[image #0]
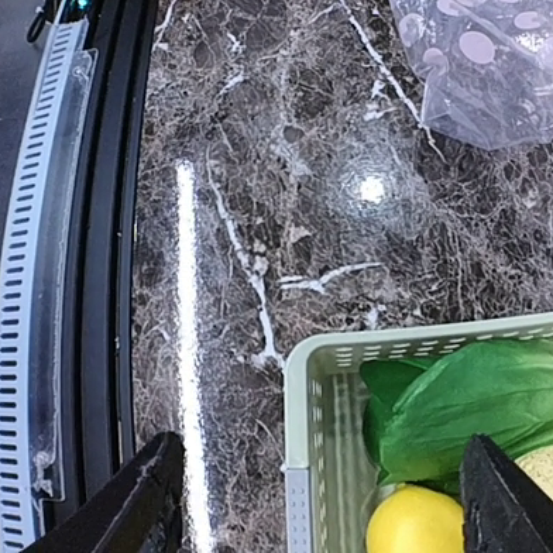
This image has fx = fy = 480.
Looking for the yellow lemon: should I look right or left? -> Right.
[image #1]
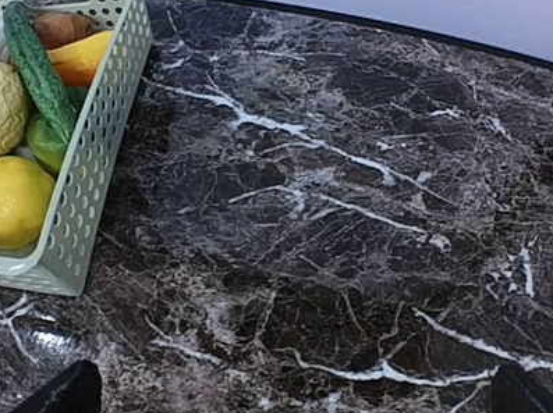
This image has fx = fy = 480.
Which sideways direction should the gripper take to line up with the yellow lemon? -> Left.
